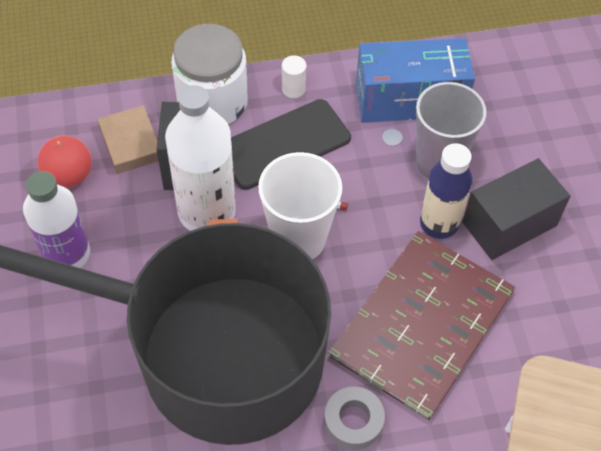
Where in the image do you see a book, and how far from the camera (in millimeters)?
(422, 324), 1088 millimeters

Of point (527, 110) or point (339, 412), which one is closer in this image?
point (339, 412)

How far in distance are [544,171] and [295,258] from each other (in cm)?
31.1

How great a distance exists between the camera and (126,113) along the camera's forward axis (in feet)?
4.006

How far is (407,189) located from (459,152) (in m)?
0.146

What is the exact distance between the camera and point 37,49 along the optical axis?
2387mm

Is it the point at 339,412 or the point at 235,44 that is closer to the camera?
the point at 339,412

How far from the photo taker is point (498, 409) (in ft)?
3.449

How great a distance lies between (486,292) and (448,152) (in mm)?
167

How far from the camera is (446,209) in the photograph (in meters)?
1.104

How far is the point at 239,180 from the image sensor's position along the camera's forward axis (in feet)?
3.894

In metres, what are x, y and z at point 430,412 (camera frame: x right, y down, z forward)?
(0.135, 0.193, 1.036)

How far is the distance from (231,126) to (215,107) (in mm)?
47

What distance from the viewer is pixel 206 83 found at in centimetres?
116.4

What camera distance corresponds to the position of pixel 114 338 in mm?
1086

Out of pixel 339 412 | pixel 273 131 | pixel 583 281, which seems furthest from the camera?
pixel 273 131

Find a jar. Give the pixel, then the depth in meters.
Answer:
[212,68], 1.156 meters

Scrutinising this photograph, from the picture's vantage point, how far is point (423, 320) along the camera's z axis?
109.0 cm

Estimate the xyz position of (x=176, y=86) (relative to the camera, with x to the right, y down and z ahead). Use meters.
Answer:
(-0.150, -0.167, 1.204)
